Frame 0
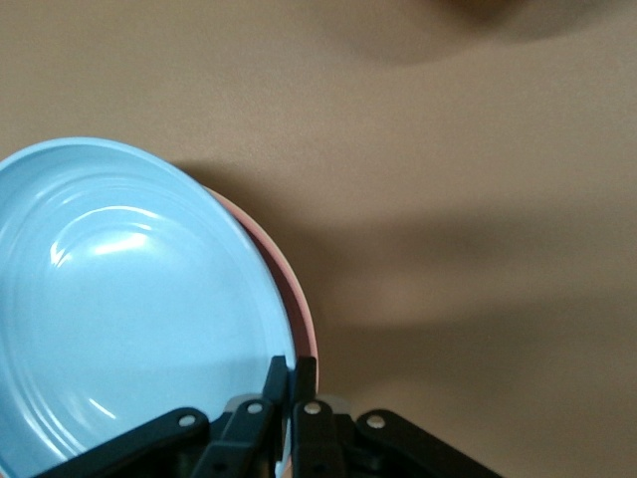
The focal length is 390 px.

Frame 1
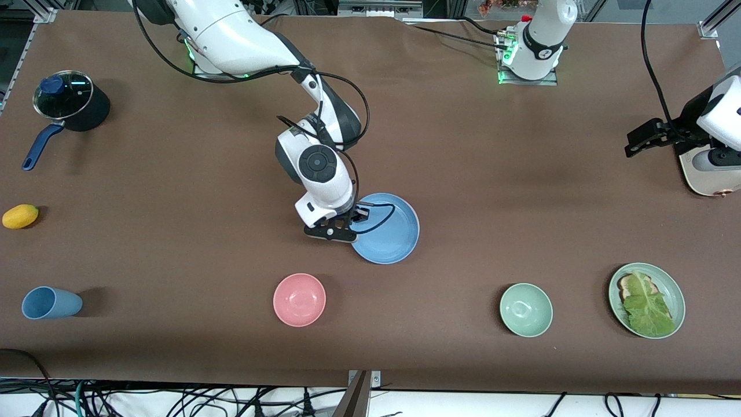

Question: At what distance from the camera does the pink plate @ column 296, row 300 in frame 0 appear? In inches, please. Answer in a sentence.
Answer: I'd estimate 7.7 in.

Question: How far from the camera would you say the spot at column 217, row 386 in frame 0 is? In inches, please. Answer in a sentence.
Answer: The camera is 7.7 in from the spot at column 217, row 386 in frame 0.

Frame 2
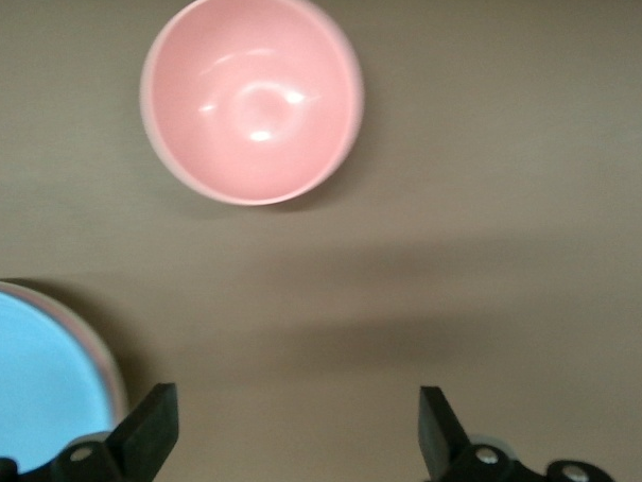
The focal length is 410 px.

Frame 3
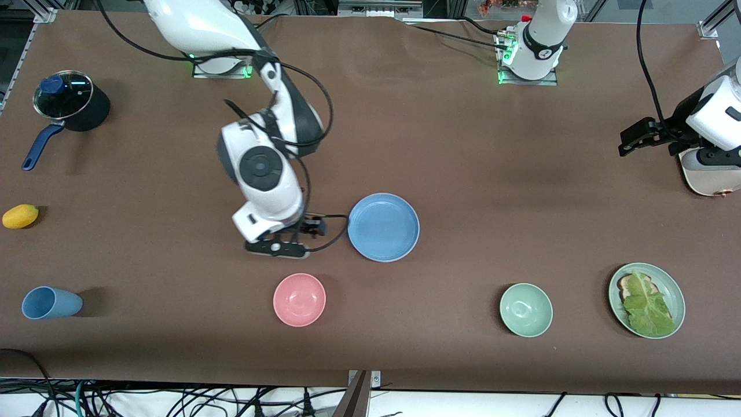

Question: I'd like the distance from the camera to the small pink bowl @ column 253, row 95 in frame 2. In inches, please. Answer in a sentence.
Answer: That's 12.0 in.

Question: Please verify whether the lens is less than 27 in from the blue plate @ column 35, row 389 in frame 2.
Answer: Yes.

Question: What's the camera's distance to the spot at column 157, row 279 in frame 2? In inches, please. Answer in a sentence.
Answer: It's roughly 12.7 in from the lens.

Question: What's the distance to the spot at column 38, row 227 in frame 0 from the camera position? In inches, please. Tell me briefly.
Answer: About 7.5 in from the camera.

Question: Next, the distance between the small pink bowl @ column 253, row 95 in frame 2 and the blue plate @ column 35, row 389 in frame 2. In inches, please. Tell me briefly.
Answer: Looks like 10.9 in.

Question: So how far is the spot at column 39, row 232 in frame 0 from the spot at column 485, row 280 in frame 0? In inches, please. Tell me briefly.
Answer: Looks like 9.2 in.

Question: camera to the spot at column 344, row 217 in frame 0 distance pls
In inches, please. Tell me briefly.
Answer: Roughly 8.4 in.

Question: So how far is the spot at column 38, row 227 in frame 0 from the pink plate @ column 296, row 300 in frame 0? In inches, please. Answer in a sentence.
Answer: They're about 5.3 in apart.

